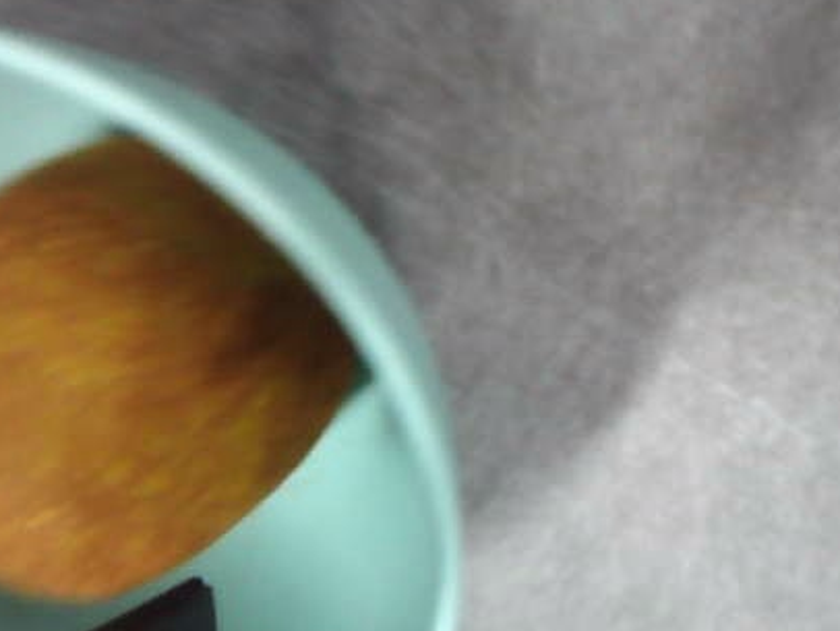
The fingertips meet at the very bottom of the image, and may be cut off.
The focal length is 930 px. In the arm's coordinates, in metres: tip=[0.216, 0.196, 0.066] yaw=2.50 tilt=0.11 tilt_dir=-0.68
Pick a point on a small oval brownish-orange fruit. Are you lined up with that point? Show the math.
Small oval brownish-orange fruit: at (110, 365)
Going straight down, the gripper lands at: (589, 459)
Error right in the picture: about -0.055 m
Error up in the picture: about 0.032 m
Picture right, in the arm's axes = (cos(yaw), sin(yaw)) = (cos(2.50), sin(2.50)) = (-0.801, 0.598)
Picture up, in the arm's axes = (-sin(yaw), cos(yaw)) = (-0.598, -0.801)
Move = error right * picture right + error up * picture up = -0.055 * (-0.801, 0.598) + 0.032 * (-0.598, -0.801) = (0.025, -0.059) m
Goal = tip + move = (0.216, 0.196) + (0.025, -0.059) = (0.241, 0.137) m
Distance to move = sqrt(0.025^2 + (-0.059)^2) = 0.064 m
Lined up (within 0.02 m)? 0.064 >= 0.02, so no
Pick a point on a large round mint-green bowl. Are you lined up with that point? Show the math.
Large round mint-green bowl: at (336, 580)
Going straight down, the gripper lands at: (589, 459)
Error right in the picture: about -0.042 m
Error up in the picture: about -0.018 m
Picture right, in the arm's axes = (cos(yaw), sin(yaw)) = (cos(2.50), sin(2.50)) = (-0.801, 0.598)
Picture up, in the arm's axes = (-sin(yaw), cos(yaw)) = (-0.598, -0.801)
Move = error right * picture right + error up * picture up = -0.042 * (-0.801, 0.598) + (-0.018) * (-0.598, -0.801) = (0.044, -0.011) m
Goal = tip + move = (0.216, 0.196) + (0.044, -0.011) = (0.260, 0.185) m
Distance to move = sqrt(0.044^2 + (-0.011)^2) = 0.045 m
Lined up (within 0.02 m)? 0.045 >= 0.02, so no
